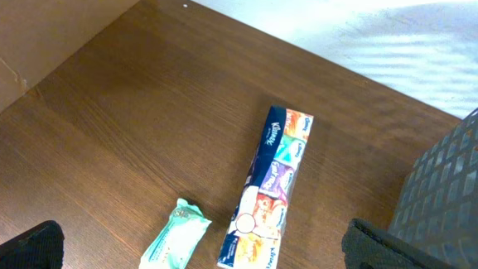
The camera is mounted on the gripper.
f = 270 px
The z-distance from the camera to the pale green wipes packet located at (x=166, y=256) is 37.1 cm.
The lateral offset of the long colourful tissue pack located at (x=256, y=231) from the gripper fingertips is 5.7 cm to the right.
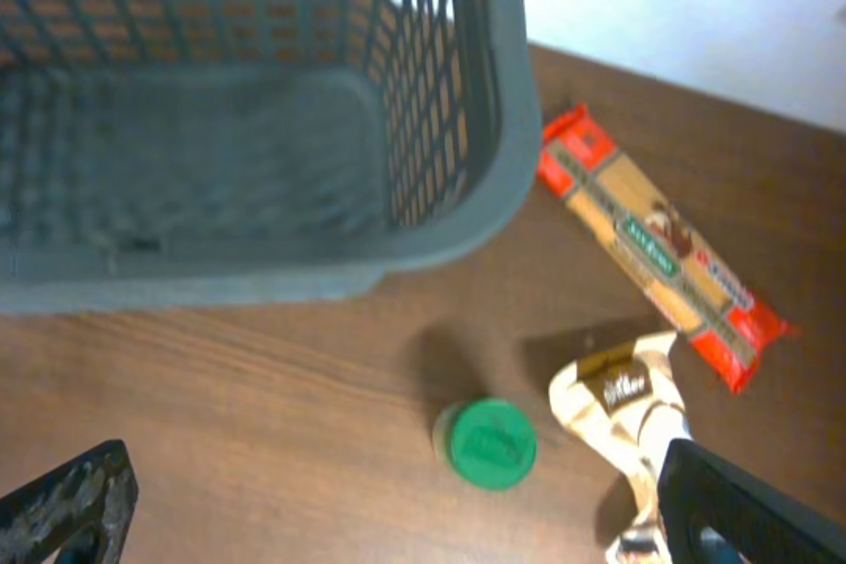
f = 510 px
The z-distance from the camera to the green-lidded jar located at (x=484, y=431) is 37.9 cm.
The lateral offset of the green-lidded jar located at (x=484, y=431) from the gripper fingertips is 6.1 cm to the right.
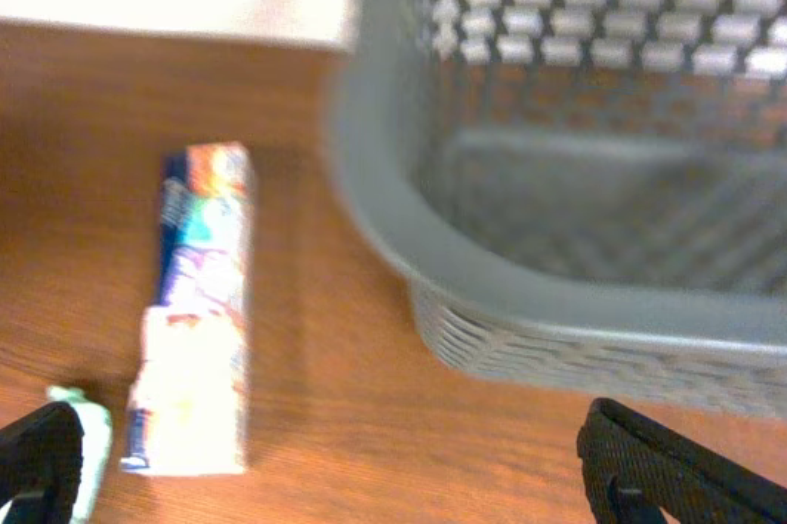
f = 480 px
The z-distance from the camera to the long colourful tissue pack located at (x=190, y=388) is 33.5 cm.
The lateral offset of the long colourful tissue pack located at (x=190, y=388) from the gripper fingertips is 11.2 cm to the left.
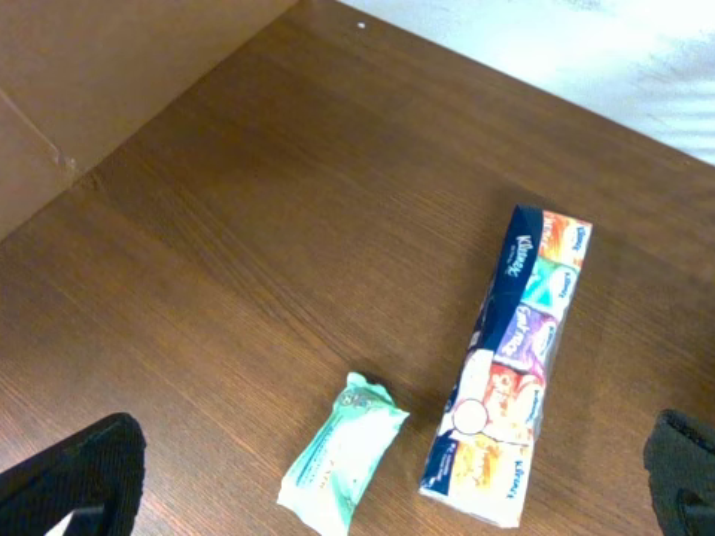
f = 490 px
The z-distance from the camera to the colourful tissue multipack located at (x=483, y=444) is 35.7 cm.
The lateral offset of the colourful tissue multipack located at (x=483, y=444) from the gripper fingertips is 5.2 cm to the right.
